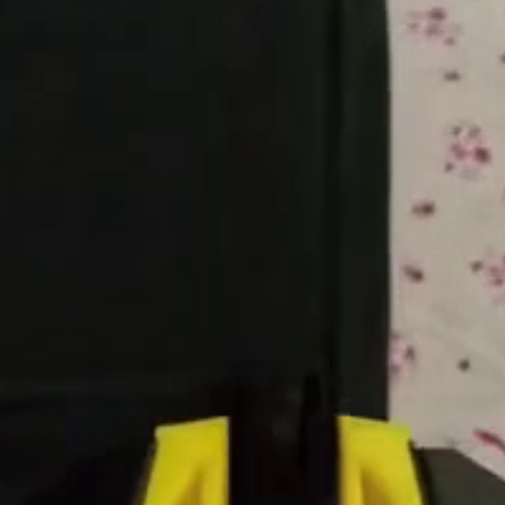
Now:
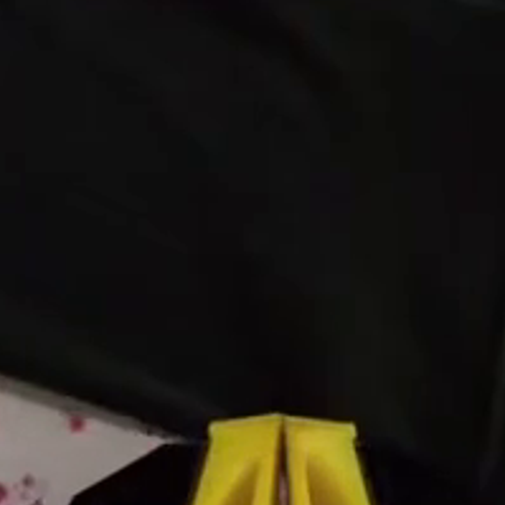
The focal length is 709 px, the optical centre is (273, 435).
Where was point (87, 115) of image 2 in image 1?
out of view
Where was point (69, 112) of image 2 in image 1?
out of view
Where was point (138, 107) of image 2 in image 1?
out of view
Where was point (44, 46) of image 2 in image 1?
out of view
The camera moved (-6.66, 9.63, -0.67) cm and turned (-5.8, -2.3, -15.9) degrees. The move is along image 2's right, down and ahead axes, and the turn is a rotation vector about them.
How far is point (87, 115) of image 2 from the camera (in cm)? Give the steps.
Same point in image 1: out of view, so can't triangulate
Estimated depth ≈ 17.9 cm
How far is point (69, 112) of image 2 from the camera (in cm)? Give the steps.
Same point in image 1: out of view, so can't triangulate
Estimated depth ≈ 17.9 cm
